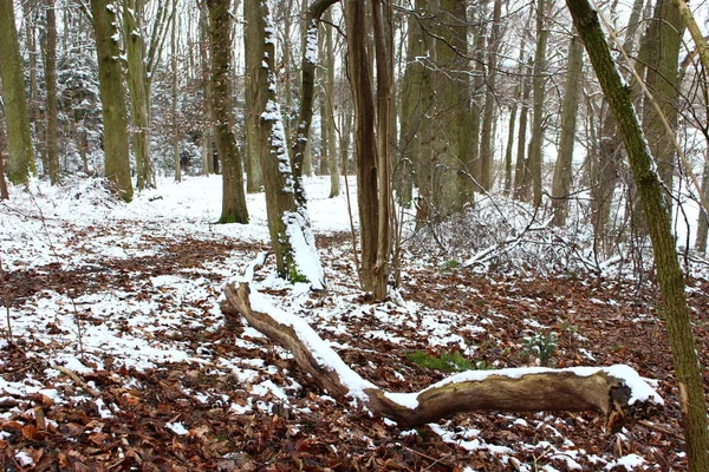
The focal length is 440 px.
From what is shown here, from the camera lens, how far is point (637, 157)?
1.86 metres

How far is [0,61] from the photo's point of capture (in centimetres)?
1106

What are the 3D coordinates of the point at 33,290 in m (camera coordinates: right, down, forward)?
(-3.39, 0.58, 4.68)

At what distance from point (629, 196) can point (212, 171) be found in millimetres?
32979

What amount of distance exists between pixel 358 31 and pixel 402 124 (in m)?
6.40

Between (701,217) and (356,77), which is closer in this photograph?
(356,77)

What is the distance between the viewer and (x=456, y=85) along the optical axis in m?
9.30

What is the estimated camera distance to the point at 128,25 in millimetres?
16672

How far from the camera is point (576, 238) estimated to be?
792 centimetres

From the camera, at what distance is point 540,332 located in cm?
492

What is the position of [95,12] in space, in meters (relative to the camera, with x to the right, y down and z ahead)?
(-6.78, -5.85, 11.58)

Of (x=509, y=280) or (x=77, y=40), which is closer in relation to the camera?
(x=509, y=280)

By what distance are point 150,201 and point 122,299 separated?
11.8 m

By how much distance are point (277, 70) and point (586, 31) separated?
5.08m

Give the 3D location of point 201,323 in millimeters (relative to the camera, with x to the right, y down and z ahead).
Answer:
(-1507, 867, 4363)

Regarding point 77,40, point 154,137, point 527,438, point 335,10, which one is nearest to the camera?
point 527,438

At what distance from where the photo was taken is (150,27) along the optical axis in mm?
22531

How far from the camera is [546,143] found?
21391mm

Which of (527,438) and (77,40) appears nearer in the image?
(527,438)

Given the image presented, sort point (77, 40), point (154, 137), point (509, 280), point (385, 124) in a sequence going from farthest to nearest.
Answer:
1. point (154, 137)
2. point (77, 40)
3. point (509, 280)
4. point (385, 124)

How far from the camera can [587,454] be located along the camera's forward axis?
2.74m

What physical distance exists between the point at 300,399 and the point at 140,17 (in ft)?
69.9

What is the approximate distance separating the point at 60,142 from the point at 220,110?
1746 cm
